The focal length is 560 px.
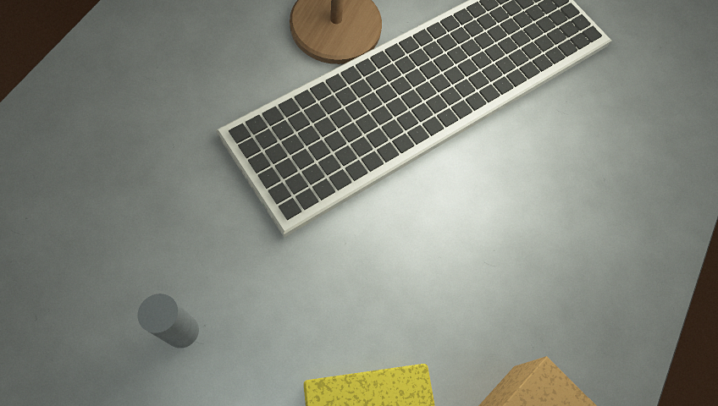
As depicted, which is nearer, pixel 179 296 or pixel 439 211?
pixel 179 296

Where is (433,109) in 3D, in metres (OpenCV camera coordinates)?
(0.078, -0.097, 0.585)

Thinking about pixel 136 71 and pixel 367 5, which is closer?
pixel 136 71

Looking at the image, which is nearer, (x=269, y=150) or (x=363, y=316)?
(x=363, y=316)

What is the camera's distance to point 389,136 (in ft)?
1.87

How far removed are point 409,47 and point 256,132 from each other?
191 mm

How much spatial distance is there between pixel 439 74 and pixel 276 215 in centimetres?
23.4

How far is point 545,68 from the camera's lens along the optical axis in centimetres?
61.7

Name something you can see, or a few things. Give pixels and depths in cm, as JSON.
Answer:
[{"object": "keyboard", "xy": [402, 101], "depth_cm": 58.9}, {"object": "cylinder", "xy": [168, 320], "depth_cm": 41.9}]

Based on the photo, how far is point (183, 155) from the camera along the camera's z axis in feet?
1.84

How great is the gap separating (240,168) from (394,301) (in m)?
0.20

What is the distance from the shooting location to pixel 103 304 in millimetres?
503

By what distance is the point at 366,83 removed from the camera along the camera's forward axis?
1.938 ft

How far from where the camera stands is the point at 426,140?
57.4 cm

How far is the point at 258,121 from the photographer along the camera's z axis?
0.56 meters

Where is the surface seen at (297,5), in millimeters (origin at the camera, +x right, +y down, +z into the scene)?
(-68, -219, 625)

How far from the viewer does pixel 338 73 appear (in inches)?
23.47

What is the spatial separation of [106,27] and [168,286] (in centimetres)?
30.1
